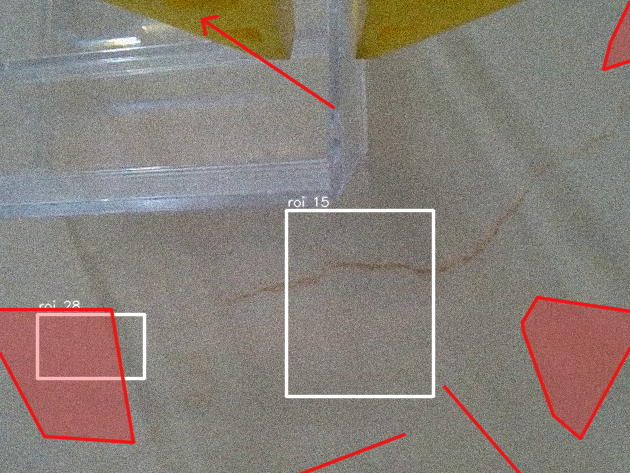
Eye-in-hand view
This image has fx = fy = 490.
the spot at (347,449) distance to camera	14 cm.
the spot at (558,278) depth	13 cm.
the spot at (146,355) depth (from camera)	15 cm.
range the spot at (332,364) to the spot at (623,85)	12 cm.
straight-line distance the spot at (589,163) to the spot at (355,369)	9 cm.
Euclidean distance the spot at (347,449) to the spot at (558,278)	8 cm.
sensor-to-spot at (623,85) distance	13 cm.
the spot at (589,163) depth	13 cm.
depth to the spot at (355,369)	14 cm.
